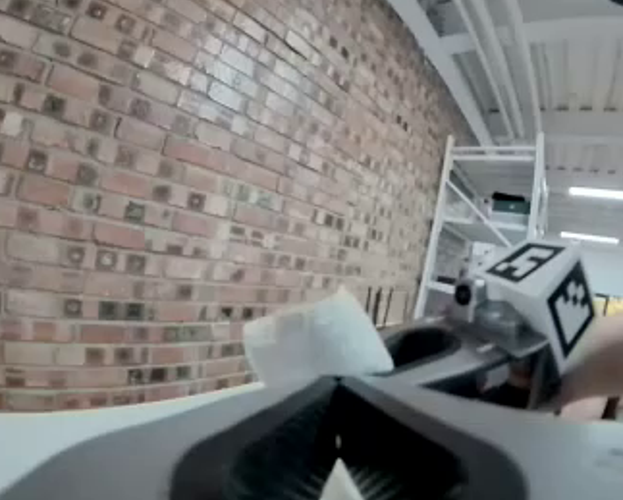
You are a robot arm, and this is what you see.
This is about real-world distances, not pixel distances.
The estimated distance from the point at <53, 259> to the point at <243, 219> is 19.3 inches.
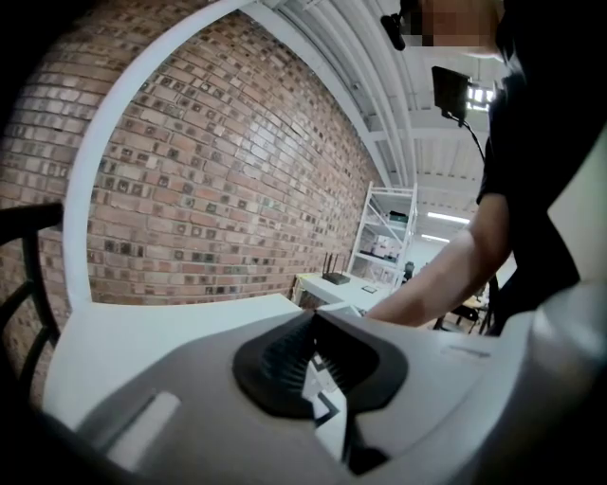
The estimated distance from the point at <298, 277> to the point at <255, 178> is 30.2 inches.
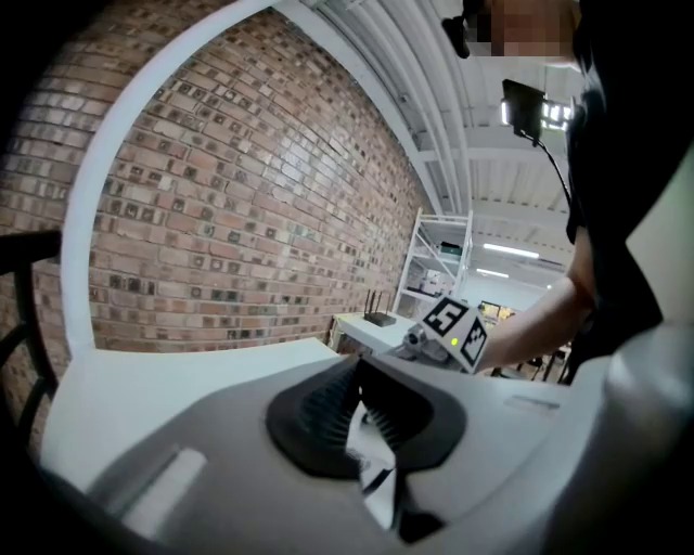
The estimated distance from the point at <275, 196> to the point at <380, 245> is 36.3 inches.
